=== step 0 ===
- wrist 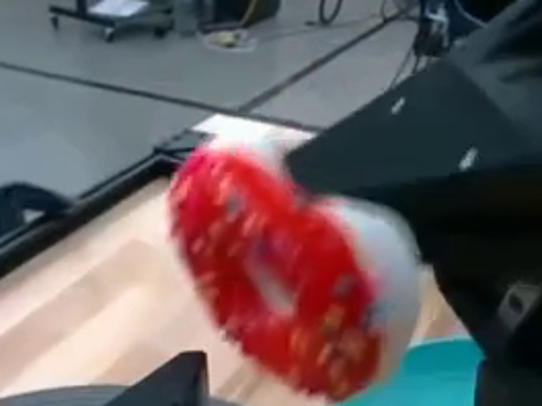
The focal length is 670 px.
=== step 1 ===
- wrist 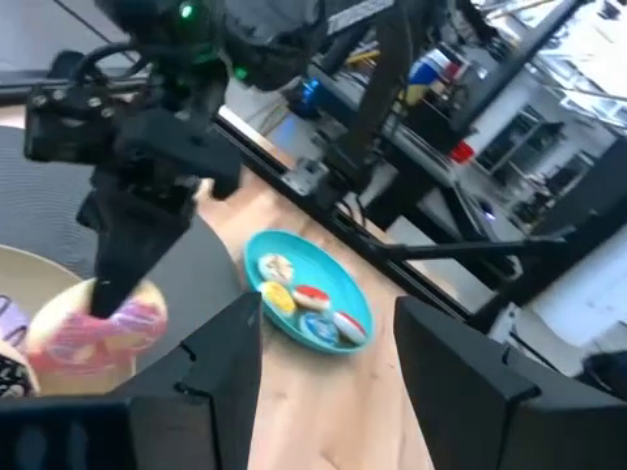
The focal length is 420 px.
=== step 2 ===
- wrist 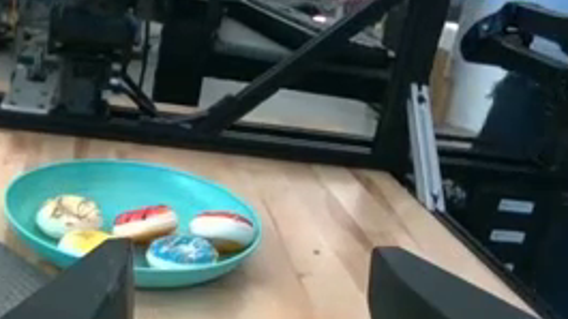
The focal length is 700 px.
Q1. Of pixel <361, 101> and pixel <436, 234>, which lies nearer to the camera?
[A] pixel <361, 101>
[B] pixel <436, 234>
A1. [B]

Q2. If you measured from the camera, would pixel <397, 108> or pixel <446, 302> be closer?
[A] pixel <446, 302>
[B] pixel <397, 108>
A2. [A]

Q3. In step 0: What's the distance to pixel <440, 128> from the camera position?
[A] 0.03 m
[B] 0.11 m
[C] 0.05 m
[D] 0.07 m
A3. [B]

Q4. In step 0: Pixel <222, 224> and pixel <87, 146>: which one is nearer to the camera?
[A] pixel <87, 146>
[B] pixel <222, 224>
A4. [B]

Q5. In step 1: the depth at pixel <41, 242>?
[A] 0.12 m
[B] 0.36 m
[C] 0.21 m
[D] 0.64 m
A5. [B]

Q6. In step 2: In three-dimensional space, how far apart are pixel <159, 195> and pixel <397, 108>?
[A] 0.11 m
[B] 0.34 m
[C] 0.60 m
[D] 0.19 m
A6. [B]

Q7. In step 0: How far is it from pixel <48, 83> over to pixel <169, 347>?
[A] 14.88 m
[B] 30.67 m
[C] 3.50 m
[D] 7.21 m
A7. [C]

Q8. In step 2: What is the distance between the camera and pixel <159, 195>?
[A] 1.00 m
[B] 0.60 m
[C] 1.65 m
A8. [B]

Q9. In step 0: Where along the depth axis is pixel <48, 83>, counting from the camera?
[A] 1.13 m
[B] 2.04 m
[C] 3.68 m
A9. [C]

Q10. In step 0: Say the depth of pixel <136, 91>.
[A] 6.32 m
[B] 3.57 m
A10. [B]

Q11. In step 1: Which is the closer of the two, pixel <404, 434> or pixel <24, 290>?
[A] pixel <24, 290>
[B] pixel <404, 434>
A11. [A]

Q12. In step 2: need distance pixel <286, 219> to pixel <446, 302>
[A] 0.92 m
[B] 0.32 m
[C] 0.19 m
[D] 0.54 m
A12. [D]

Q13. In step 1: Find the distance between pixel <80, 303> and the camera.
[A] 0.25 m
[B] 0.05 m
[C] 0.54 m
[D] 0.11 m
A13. [A]

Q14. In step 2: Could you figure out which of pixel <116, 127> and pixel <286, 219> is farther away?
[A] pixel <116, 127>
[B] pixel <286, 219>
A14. [A]

